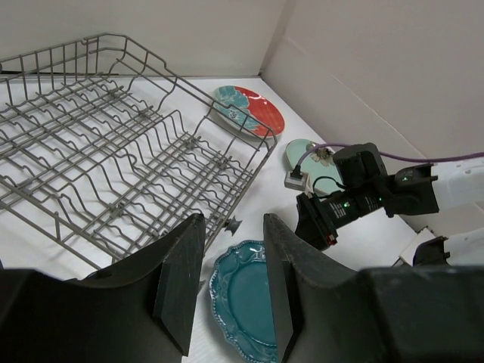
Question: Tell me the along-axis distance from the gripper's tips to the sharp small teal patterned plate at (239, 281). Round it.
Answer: Approximately 10 cm.

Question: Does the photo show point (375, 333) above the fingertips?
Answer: No.

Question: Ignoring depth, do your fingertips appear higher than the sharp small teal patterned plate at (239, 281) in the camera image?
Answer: Yes.

